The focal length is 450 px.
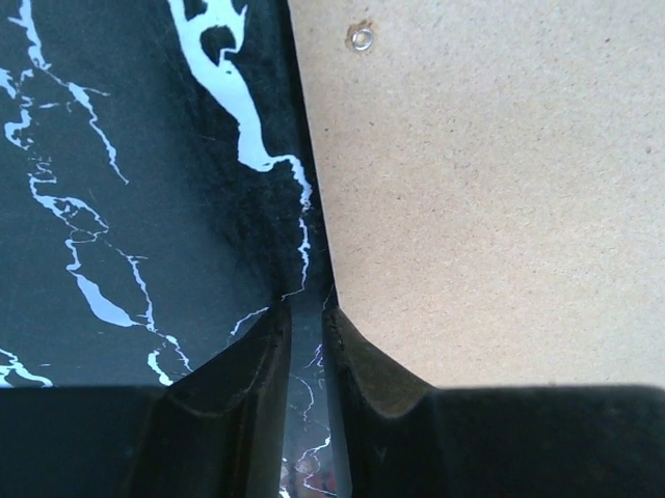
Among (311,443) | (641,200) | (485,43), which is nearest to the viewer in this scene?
(485,43)

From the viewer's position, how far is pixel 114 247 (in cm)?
11.7

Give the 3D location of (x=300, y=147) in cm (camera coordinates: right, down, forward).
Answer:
(-0.7, -2.4, 10.5)

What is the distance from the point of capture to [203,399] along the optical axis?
0.069m

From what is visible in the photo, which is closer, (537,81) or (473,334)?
(537,81)

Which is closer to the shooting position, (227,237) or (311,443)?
(227,237)

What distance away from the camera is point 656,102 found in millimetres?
113

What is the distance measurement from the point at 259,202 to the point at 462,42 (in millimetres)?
59

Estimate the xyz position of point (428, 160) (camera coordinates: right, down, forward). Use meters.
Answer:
(0.024, -0.022, 0.114)

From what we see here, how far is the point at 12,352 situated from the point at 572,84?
0.585ft

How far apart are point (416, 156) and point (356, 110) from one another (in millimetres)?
20

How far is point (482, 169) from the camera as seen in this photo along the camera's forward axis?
0.119 metres

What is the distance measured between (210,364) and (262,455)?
0.084 ft

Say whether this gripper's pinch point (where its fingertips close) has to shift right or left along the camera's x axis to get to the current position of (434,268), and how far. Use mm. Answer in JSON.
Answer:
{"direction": "right", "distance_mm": 41}

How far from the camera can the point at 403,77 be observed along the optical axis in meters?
0.097

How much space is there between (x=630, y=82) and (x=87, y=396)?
127 millimetres

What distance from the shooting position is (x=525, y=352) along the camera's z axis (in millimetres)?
190

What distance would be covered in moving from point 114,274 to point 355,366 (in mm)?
77

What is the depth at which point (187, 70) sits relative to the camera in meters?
0.089

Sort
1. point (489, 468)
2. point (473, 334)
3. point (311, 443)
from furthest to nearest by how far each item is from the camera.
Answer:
1. point (311, 443)
2. point (473, 334)
3. point (489, 468)

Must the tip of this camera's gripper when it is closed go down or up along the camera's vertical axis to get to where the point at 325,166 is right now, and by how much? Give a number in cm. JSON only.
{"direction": "up", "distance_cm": 3.9}

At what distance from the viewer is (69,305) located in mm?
130

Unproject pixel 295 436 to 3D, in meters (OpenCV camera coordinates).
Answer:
(-0.018, 0.093, 0.220)

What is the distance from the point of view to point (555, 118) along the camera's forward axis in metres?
0.111

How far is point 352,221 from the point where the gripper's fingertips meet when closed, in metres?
0.039

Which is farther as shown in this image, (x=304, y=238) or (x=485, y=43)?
(x=304, y=238)

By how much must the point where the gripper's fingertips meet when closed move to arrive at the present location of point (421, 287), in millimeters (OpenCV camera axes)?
(38, -6, 1)
